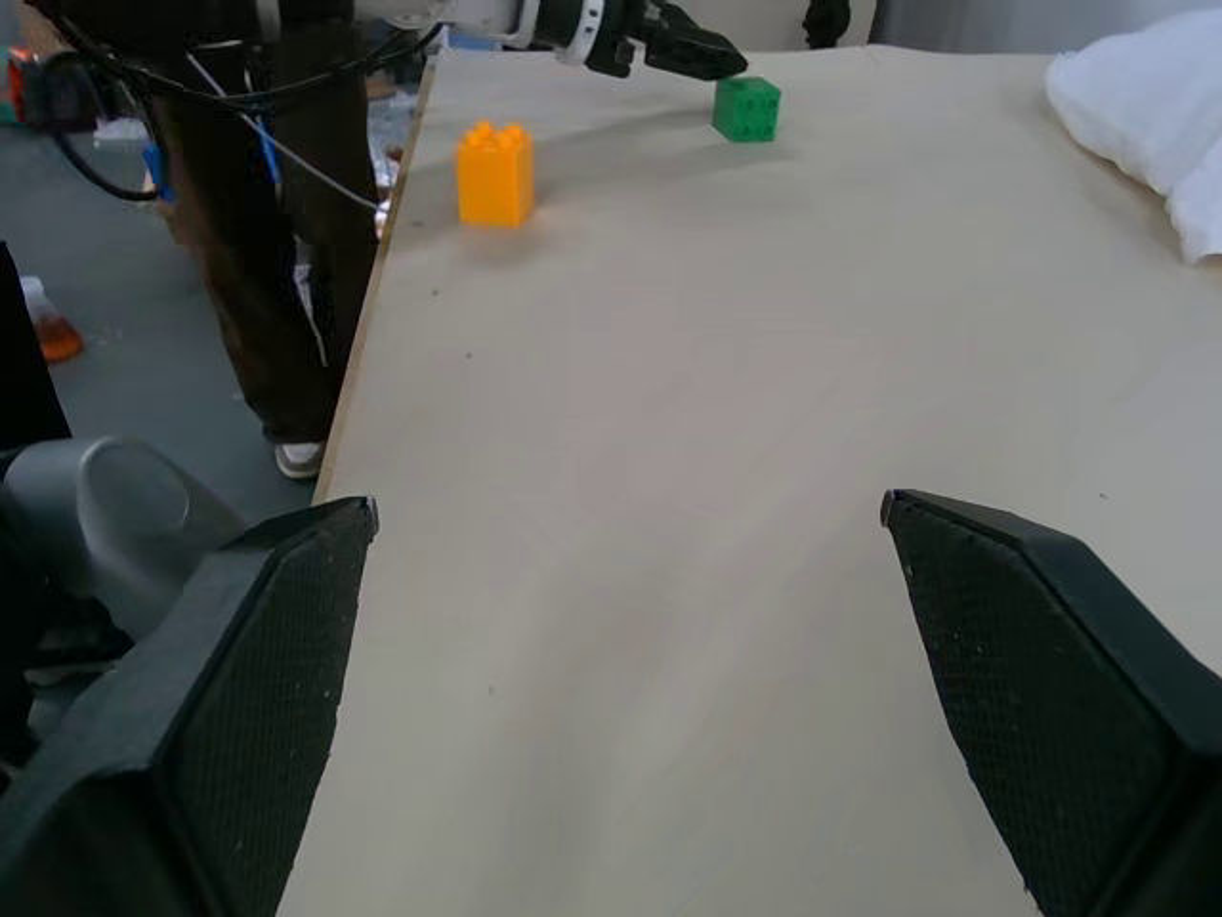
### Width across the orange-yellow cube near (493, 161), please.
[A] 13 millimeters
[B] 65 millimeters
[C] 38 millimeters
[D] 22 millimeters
C

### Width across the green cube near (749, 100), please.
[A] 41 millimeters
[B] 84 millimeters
A

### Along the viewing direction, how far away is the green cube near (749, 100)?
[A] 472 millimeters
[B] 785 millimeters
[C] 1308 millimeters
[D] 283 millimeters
A

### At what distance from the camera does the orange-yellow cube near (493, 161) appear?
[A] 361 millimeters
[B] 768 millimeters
A

